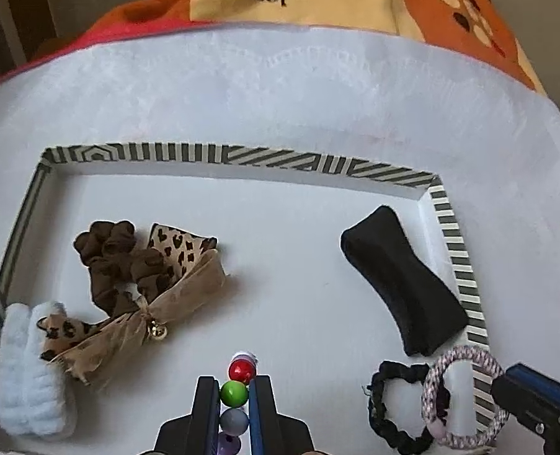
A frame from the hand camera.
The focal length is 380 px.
What's the difference between how far point (207, 49) is and how far the brown scrunchie seen at (108, 261) is from the camera? No need to be exact.
Approx. 11 centimetres.
From the camera, how far is the striped tray seen at (235, 156)? No need to be exact.
Approx. 29 centimetres.
Which is the far one, point (452, 13) or point (529, 370)?
Point (452, 13).
Does the gap between the lens and point (443, 268) exceed 15 centimetres? Return a boolean.
True
